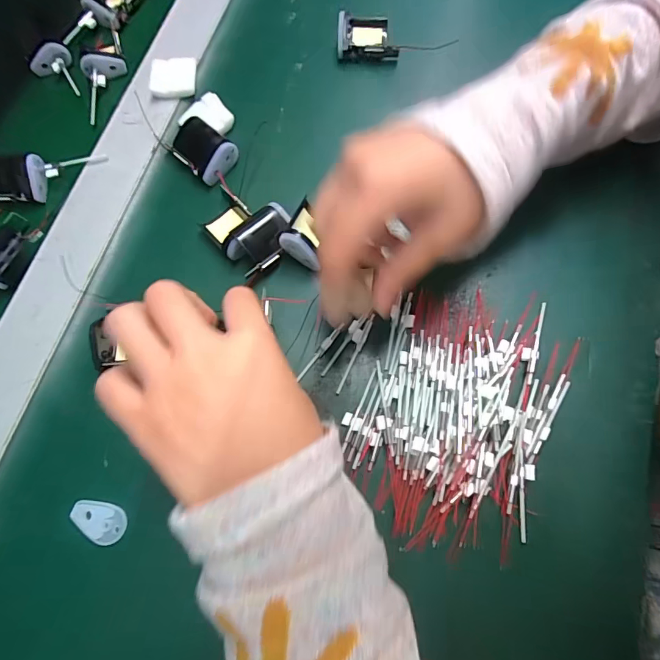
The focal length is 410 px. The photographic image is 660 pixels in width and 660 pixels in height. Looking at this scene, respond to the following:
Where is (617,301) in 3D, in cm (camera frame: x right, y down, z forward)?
(20.0, -2.0, 28.2)

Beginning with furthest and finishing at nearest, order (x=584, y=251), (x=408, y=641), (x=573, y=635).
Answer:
(x=584, y=251), (x=573, y=635), (x=408, y=641)

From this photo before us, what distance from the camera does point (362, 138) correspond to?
0.626ft

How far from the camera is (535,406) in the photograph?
0.843ft

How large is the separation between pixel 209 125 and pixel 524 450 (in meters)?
0.324

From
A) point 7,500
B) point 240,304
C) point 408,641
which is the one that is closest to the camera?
point 408,641

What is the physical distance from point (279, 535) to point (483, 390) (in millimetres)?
165

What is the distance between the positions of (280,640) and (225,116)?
1.124 feet

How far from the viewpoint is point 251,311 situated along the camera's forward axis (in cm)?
18.5

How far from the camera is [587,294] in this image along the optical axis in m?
0.285

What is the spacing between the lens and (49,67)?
14.21 inches

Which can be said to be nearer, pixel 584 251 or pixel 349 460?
pixel 349 460

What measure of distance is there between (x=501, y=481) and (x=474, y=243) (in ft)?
0.489

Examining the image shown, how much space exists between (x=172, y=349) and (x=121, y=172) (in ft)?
0.754

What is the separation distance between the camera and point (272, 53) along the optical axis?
1.191 feet

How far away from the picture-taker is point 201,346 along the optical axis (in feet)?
0.548

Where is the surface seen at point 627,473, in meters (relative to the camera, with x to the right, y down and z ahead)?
(0.184, 0.089, 0.251)

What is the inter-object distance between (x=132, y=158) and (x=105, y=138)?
30 mm

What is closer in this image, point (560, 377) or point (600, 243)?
point (560, 377)

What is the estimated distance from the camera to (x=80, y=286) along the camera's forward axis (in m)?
0.293

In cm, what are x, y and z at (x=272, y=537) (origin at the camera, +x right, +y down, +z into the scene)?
(-1.9, 6.8, 13.4)

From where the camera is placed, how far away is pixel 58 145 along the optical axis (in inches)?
14.07

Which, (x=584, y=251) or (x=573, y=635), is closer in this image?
(x=573, y=635)
